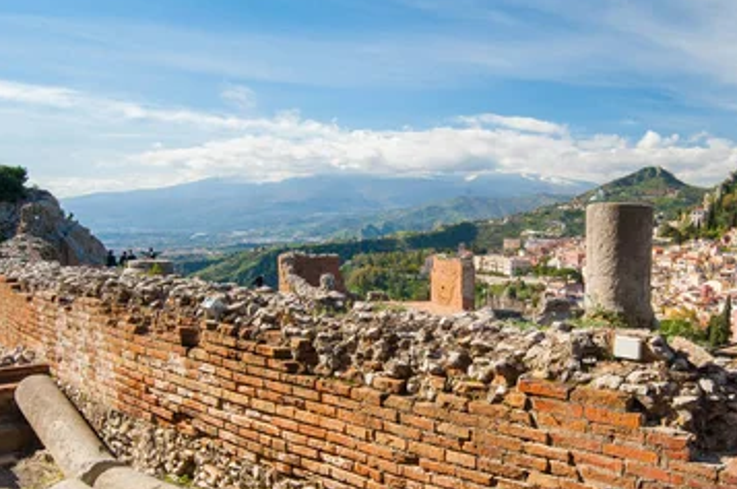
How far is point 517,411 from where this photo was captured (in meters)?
3.85

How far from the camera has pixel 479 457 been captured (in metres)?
4.01

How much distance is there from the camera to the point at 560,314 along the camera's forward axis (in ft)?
51.3

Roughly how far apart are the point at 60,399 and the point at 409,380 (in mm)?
4840

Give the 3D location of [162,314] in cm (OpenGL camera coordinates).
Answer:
(-184, -66, -640)

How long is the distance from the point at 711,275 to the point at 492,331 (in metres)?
75.7

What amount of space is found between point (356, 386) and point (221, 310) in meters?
1.69

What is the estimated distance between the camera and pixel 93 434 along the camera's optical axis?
719cm

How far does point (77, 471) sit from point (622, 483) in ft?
16.5

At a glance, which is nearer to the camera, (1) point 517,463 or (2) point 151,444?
(1) point 517,463

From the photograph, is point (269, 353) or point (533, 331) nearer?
point (533, 331)

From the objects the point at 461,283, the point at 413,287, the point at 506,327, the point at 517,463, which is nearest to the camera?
the point at 517,463

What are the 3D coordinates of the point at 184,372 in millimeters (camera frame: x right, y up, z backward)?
(-1591, -1145, -6149)

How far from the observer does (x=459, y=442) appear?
4.11 meters

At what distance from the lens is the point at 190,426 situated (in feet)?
20.2

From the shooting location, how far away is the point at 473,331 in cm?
443

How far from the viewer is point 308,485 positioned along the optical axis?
16.7 ft

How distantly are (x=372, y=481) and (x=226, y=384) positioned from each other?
1716 millimetres

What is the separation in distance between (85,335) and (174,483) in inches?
91.0

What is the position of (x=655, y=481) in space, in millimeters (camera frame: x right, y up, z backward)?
(1513, -1255, -3307)

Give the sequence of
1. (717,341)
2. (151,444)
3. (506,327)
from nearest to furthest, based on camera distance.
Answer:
(506,327) < (151,444) < (717,341)

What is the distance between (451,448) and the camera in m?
4.15

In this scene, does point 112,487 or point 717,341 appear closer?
point 112,487
